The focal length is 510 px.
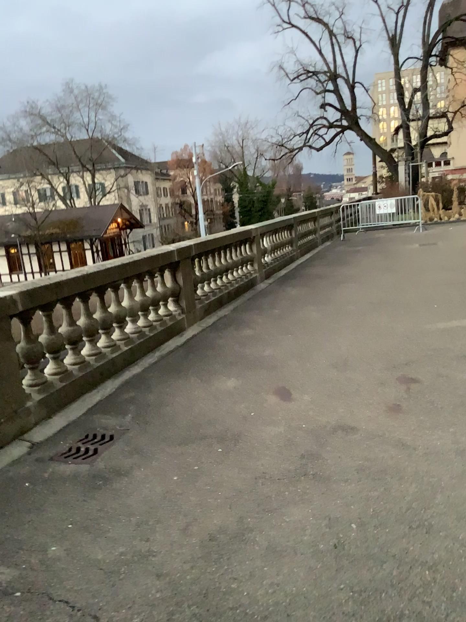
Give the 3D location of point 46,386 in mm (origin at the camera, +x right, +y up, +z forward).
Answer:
(-1533, -677, 4234)

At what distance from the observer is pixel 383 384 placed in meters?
3.98

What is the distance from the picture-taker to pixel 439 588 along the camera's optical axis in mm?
1906

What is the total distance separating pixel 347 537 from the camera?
225cm

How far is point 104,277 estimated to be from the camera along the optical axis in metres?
4.98

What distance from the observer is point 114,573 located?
7.19 feet

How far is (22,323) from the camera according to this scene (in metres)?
3.92

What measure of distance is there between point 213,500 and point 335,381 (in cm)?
180

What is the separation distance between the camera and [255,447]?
323 cm

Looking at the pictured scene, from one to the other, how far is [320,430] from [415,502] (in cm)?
96

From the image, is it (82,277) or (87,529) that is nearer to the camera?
(87,529)

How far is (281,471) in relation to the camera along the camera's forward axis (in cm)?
288

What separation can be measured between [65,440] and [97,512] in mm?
1162

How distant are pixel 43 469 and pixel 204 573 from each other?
1660 mm

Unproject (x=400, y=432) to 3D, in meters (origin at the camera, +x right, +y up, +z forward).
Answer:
(1.03, -0.79, 3.15)

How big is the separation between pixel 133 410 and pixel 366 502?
218 cm

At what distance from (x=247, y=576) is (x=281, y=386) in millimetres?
2160

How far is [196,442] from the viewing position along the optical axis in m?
3.40

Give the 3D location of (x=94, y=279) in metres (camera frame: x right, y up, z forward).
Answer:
(-1.31, 0.24, 4.89)
